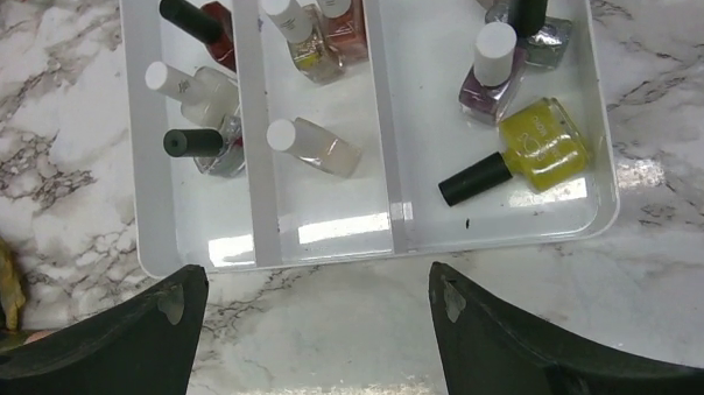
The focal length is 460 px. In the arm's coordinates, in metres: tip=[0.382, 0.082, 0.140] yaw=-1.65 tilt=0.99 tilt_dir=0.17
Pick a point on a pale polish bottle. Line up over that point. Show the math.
Pale polish bottle: at (314, 58)
Going straight down, the gripper lands at: (399, 261)
Gap right in the image ≈ -0.036 m
Gap up in the image ≈ 0.111 m
Image right, in the arm's axes = (cos(yaw), sin(yaw)) = (cos(-1.65), sin(-1.65)) = (-0.079, -0.997)
Image up, in the arm's axes = (-sin(yaw), cos(yaw)) = (0.997, -0.079)
Move = gap right · image right + gap up · image up = -0.036 · (-0.079, -0.997) + 0.111 · (0.997, -0.079) = (0.114, 0.027) m
Goal = tip + move = (0.382, 0.082) + (0.114, 0.027) = (0.496, 0.109) m
Length of the move = √(0.114² + 0.027²) = 0.117 m
Lined up before moving (within 0.02 m)? 0.117 ≥ 0.02, so no
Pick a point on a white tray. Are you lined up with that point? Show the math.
White tray: at (288, 213)
Going straight down, the gripper lands at: (399, 261)
Gap right in the image ≈ -0.071 m
Gap up in the image ≈ 0.030 m
Image right, in the arm's axes = (cos(yaw), sin(yaw)) = (cos(-1.65), sin(-1.65)) = (-0.079, -0.997)
Image up, in the arm's axes = (-sin(yaw), cos(yaw)) = (0.997, -0.079)
Move = gap right · image right + gap up · image up = -0.071 · (-0.079, -0.997) + 0.030 · (0.997, -0.079) = (0.036, 0.068) m
Goal = tip + move = (0.382, 0.082) + (0.036, 0.068) = (0.418, 0.150) m
Length of the move = √(0.036² + 0.068²) = 0.077 m
Lined up (within 0.02 m)? 0.077 ≥ 0.02, so no
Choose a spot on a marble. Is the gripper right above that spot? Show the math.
Marble: at (316, 390)
Going straight down, the gripper lands at: (399, 261)
Gap right in the image ≈ -0.056 m
Gap up in the image ≈ -0.080 m
Image right, in the arm's axes = (cos(yaw), sin(yaw)) = (cos(-1.65), sin(-1.65)) = (-0.079, -0.997)
Image up, in the arm's axes = (-sin(yaw), cos(yaw)) = (0.997, -0.079)
Move = gap right · image right + gap up · image up = -0.056 · (-0.079, -0.997) + (-0.080) · (0.997, -0.079) = (-0.075, 0.062) m
Goal = tip + move = (0.382, 0.082) + (-0.075, 0.062) = (0.307, 0.144) m
Length of the move = √((-0.075)² + 0.062²) = 0.097 m
Lined up (within 0.02 m)? 0.097 ≥ 0.02, so no
